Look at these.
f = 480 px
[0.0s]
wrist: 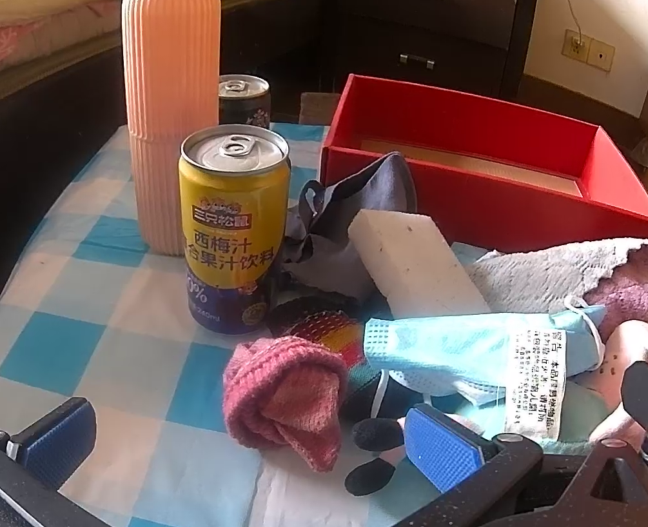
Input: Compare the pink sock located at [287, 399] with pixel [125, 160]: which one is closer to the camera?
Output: the pink sock located at [287, 399]
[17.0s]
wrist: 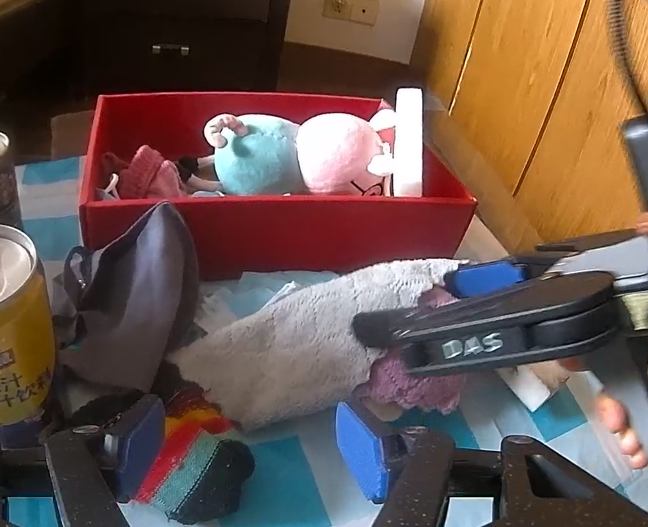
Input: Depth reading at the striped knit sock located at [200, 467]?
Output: 19.4 centimeters
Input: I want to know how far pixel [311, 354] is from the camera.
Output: 25.4 centimeters
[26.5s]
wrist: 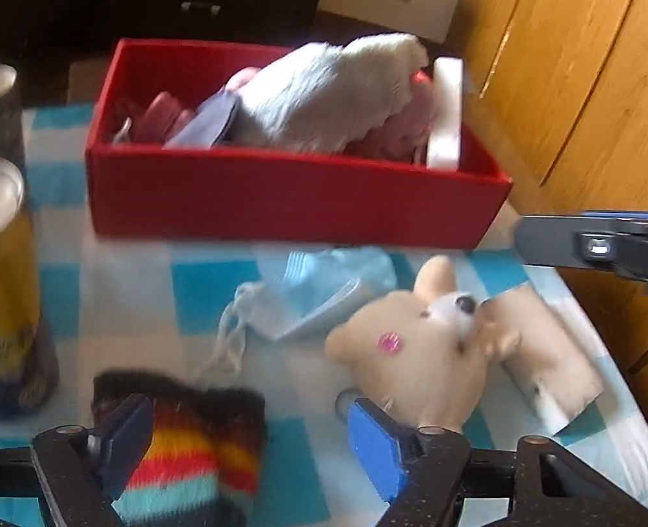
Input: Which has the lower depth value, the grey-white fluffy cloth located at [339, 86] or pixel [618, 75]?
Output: the grey-white fluffy cloth located at [339, 86]
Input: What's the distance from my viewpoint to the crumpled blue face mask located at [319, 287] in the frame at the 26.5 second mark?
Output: 26.9 centimeters
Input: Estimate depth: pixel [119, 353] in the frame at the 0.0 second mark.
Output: 25.6 centimeters
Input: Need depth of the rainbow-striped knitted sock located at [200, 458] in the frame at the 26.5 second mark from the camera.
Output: 18.1 centimeters
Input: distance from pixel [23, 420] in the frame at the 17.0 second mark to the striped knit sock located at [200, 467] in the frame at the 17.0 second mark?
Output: 8.3 centimeters
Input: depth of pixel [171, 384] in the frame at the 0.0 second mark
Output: 24.7 centimeters
